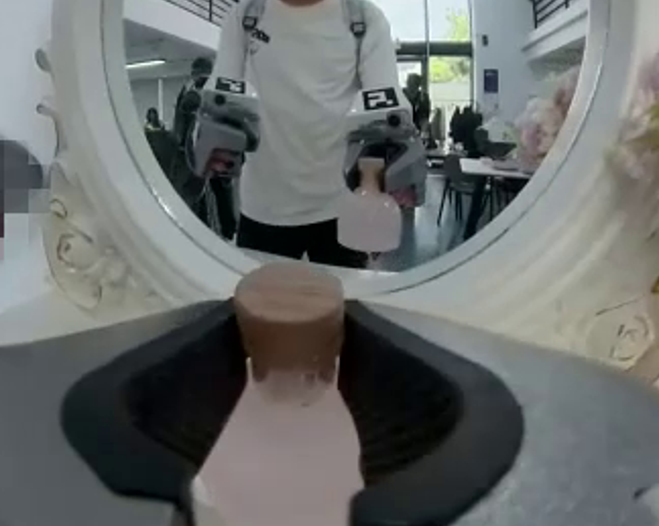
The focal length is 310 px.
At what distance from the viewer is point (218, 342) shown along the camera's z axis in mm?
93

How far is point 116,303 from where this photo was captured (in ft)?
0.988

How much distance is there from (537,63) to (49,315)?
6573mm

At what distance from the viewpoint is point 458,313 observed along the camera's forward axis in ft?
0.704

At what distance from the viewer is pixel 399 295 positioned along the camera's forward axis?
24.5 cm

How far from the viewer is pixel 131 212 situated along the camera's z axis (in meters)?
0.240

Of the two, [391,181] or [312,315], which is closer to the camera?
[312,315]

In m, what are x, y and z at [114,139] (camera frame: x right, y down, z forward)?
(-0.209, -0.108, 0.238)

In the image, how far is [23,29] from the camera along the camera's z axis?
0.191 metres

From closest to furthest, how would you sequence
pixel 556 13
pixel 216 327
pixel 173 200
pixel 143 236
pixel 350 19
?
pixel 216 327 → pixel 143 236 → pixel 173 200 → pixel 350 19 → pixel 556 13

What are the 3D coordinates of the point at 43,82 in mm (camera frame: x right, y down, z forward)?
(-316, -173, 212)

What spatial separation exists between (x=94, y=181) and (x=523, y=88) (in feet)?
20.840

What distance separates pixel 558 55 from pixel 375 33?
18.131 feet

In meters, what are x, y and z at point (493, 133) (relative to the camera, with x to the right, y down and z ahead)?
(3.044, -2.154, 4.954)

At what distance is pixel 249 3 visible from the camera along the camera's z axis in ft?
1.672

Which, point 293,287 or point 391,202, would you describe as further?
point 391,202

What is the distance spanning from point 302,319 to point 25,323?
40.9 cm

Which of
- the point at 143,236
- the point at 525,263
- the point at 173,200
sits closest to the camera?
the point at 525,263

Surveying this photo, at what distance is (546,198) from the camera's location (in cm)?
18.7

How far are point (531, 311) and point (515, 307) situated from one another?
0.013 metres

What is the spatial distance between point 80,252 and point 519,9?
669.3 cm

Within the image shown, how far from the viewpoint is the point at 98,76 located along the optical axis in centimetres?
21.3
